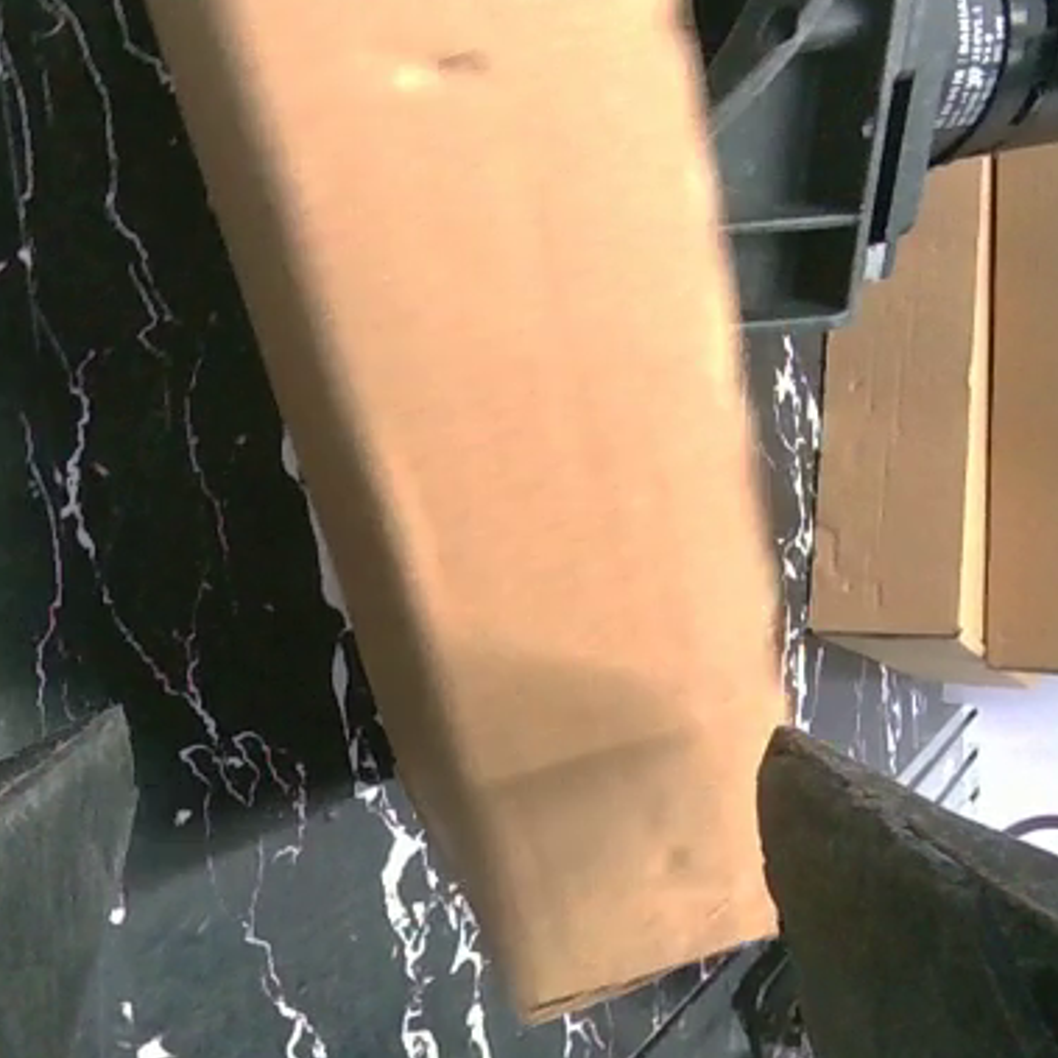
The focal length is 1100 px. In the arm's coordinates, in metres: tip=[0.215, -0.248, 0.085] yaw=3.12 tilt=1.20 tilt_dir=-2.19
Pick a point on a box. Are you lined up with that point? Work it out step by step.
Box: at (903, 453)
Where the gripper would land if lowered vertically: (108, 722)
Offset right in the picture ≈ 0.367 m
Offset up in the picture ≈ 0.091 m
Picture right, in the arm's axes = (cos(yaw), sin(yaw)) = (cos(3.12), sin(3.12)) = (-1.000, 0.022)
Picture up, in the arm's axes = (-sin(yaw), cos(yaw)) = (-0.022, -1.000)
Move = offset right · picture right + offset up · picture up = 0.367 · (-1.000, 0.022) + 0.091 · (-0.022, -1.000) = (-0.369, -0.083) m
New position = tip + move = (0.215, -0.248) + (-0.369, -0.083) = (-0.154, -0.331) m
Distance to move = √((-0.369)² + (-0.083)²) = 0.378 m
Lined up (within 0.02 m)? 0.378 ≥ 0.02, so no
